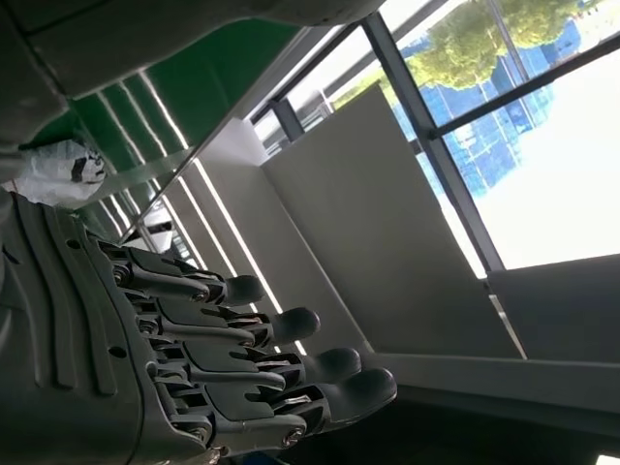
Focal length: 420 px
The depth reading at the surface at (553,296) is 7 ft.
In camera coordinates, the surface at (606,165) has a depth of 6 ft.
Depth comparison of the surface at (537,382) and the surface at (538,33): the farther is the surface at (537,382).
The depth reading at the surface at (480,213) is 7 ft.
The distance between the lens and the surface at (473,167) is 7 ft.
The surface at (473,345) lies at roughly 8 ft from the camera.
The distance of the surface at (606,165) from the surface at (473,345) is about 4 ft.
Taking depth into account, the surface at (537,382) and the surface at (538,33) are 5 ft apart.
